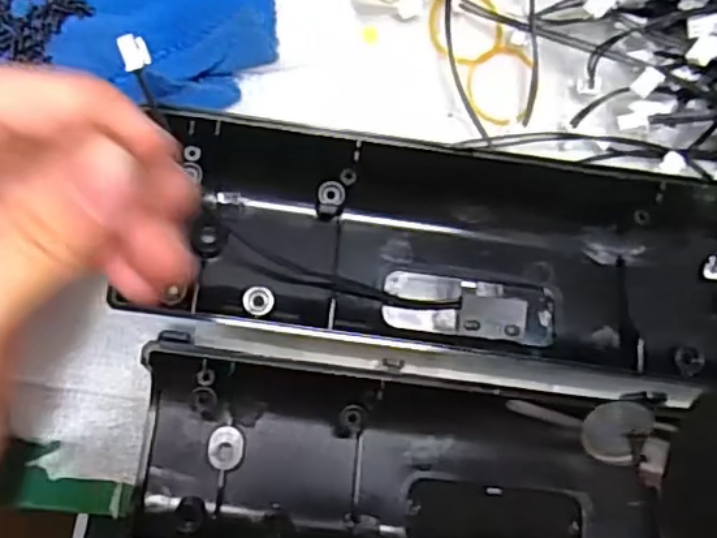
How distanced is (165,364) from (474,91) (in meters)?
0.15

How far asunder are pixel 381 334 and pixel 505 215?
67 mm

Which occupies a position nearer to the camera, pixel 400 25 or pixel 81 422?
pixel 81 422

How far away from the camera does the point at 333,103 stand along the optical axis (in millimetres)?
293

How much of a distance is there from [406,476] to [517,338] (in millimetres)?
62

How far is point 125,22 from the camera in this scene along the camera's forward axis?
0.28 metres

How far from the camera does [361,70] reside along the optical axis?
11.63 inches

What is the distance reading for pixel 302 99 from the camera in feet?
0.95

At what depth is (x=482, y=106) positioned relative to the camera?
0.29 metres

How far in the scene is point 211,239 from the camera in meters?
0.27

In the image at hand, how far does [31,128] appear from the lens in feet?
0.51

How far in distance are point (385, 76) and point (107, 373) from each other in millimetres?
155

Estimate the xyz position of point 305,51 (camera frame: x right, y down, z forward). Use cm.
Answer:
(-2.1, -8.5, 29.1)

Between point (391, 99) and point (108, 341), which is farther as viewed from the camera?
point (391, 99)

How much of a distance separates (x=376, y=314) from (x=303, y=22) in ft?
0.39

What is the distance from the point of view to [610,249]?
0.937ft

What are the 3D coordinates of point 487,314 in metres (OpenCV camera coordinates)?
(0.045, 0.016, 0.275)

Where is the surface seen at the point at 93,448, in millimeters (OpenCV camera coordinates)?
(-95, 64, 265)

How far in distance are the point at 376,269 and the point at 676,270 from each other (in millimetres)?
110

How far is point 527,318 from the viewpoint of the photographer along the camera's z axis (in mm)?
277
